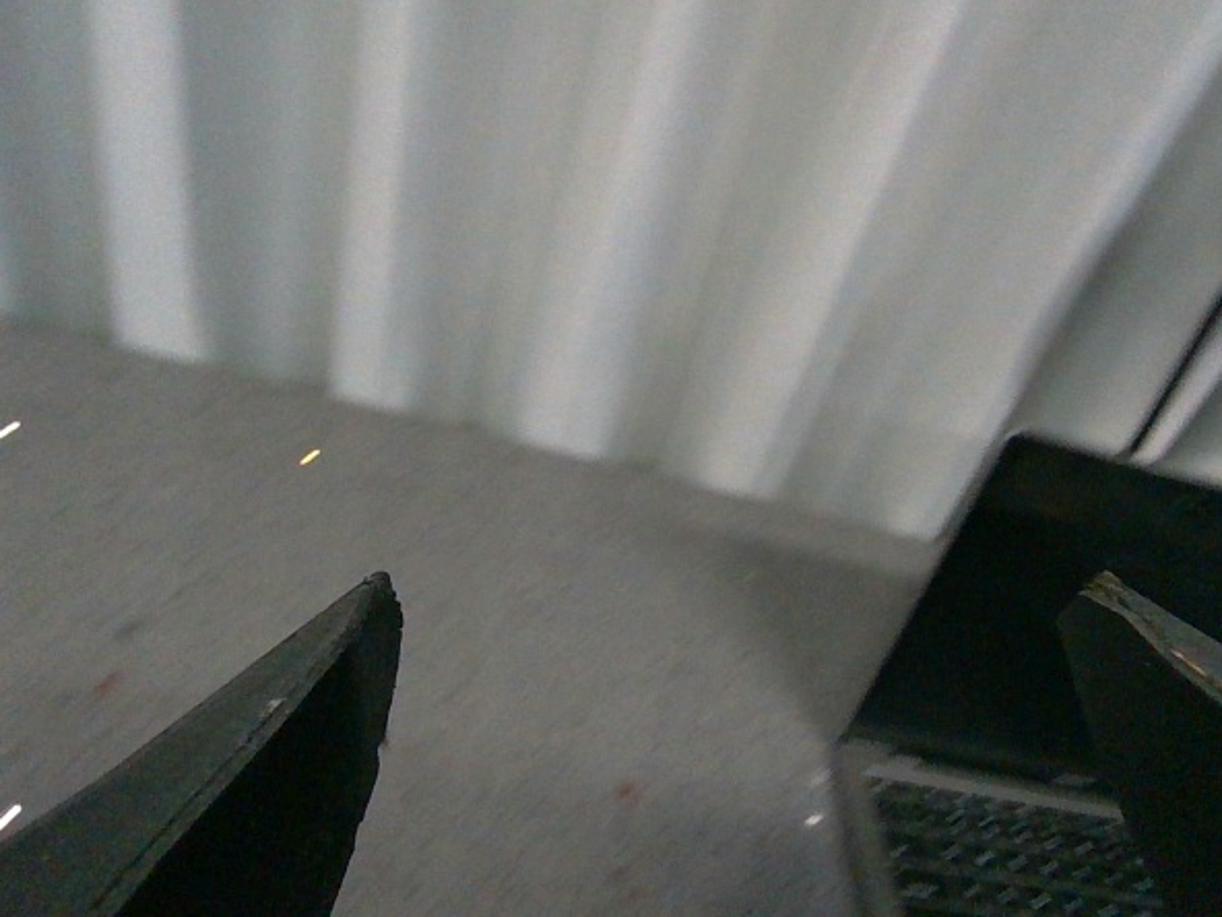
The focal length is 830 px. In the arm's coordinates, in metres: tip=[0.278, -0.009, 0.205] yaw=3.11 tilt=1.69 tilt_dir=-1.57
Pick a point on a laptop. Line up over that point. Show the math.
Laptop: pixel (979, 808)
Going straight down, the gripper lands: below the image
Offset right in the image ≈ 0.248 m
Offset up in the image ≈ 0.254 m
Image right, in the arm's axes = (cos(yaw), sin(yaw)) = (cos(3.11), sin(3.11)) = (-1.000, 0.032)
Image up, in the arm's axes = (-sin(yaw), cos(yaw)) = (-0.032, -1.000)
Move = offset right × image right + offset up × image up = 0.248 × (-1.000, 0.032) + 0.254 × (-0.032, -1.000) = (-0.256, -0.246) m
New position = tip + move = (0.278, -0.009) + (-0.256, -0.246) = (0.022, -0.255) m
Length of the move = √((-0.256)² + (-0.246)²) = 0.355 m
Lined up before moving (within 0.02 m)? 0.355 ≥ 0.02, so no
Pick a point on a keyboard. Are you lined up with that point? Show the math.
Keyboard: pixel (979, 856)
Going straight down, the gripper lands: below the image
Offset right in the image ≈ 0.236 m
Offset up in the image ≈ 0.223 m
Image right, in the arm's axes = (cos(yaw), sin(yaw)) = (cos(3.11), sin(3.11)) = (-1.000, 0.032)
Image up, in the arm's axes = (-sin(yaw), cos(yaw)) = (-0.032, -1.000)
Move = offset right × image right + offset up × image up = 0.236 × (-1.000, 0.032) + 0.223 × (-0.032, -1.000) = (-0.243, -0.215) m
New position = tip + move = (0.278, -0.009) + (-0.243, -0.215) = (0.035, -0.224) m
Length of the move = √((-0.243)² + (-0.215)²) = 0.324 m
Lined up (within 0.02 m)? 0.324 ≥ 0.02, so no
